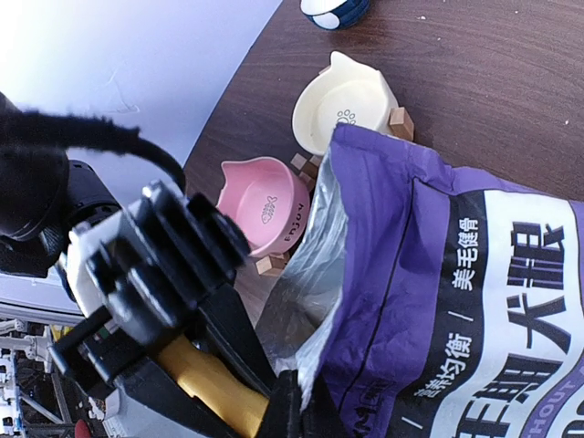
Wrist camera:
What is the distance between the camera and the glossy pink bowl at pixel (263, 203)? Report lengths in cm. 41.0
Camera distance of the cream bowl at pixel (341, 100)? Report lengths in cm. 37.1
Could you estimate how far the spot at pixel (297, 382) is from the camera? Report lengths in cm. 8.1
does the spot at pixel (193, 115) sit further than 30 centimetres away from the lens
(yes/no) Yes
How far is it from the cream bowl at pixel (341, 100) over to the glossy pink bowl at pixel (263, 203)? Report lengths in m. 0.169
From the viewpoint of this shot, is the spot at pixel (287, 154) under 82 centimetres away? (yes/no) Yes
